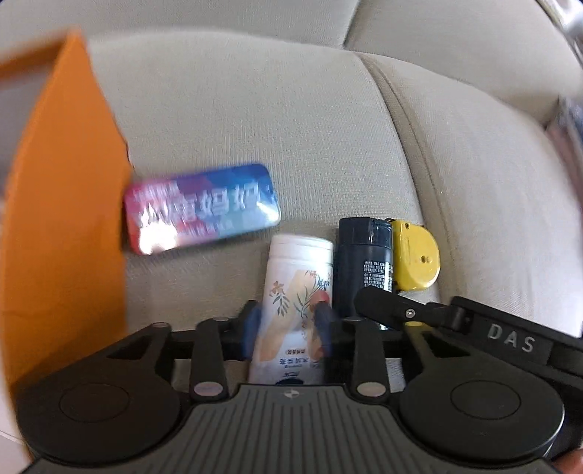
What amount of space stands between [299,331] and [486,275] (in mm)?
240

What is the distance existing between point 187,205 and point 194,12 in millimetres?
260

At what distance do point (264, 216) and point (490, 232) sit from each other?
271mm

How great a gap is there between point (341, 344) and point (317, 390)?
0.035 meters

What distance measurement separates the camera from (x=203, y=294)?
166 millimetres

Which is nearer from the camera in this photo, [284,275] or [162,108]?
[284,275]

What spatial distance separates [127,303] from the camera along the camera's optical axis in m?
0.152

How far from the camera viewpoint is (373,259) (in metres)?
0.175

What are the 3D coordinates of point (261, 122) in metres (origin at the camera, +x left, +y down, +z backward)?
(0.026, -0.098, -0.222)

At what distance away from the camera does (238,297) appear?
17.3 centimetres

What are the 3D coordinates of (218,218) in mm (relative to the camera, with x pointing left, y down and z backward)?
(45, -11, -167)

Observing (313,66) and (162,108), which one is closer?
(162,108)

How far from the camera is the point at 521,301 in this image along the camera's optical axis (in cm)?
25.9

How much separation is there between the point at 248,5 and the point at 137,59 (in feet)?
0.478

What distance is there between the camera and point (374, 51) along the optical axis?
1.091 ft

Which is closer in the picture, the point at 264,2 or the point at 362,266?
the point at 362,266

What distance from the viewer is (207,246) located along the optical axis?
17.7cm

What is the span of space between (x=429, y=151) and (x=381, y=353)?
0.271 metres

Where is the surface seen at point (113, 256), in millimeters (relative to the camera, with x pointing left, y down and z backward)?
(105, 12, -140)

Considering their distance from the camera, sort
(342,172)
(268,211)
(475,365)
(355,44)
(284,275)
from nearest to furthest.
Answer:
(475,365)
(284,275)
(268,211)
(342,172)
(355,44)

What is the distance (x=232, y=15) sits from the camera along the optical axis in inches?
9.75

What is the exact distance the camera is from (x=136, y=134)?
0.614ft

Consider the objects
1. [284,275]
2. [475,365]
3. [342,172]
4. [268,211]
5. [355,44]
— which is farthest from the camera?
[355,44]
